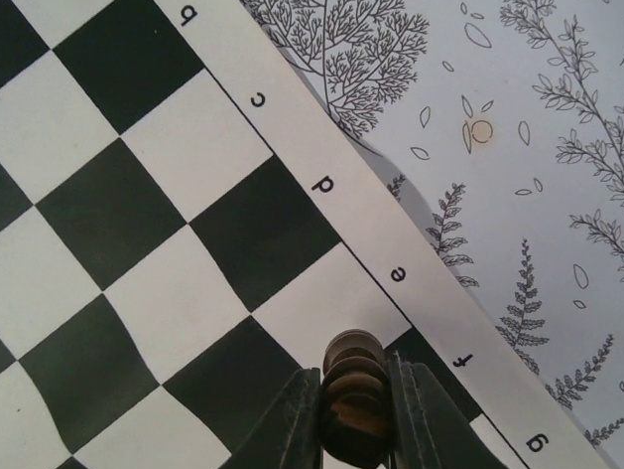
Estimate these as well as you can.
The spot at pixel (343, 161) lies at roughly 5.5 inches from the camera.
The distance between the lens and the spot at pixel (81, 415) is 5.8 inches.
Looking through the camera, the spot at pixel (181, 94) is about 5.7 inches away.
The distance between the lens and the spot at pixel (73, 44) is 5.9 inches.
In this image, the depth of the spot at pixel (402, 341) is roughly 5.4 inches.
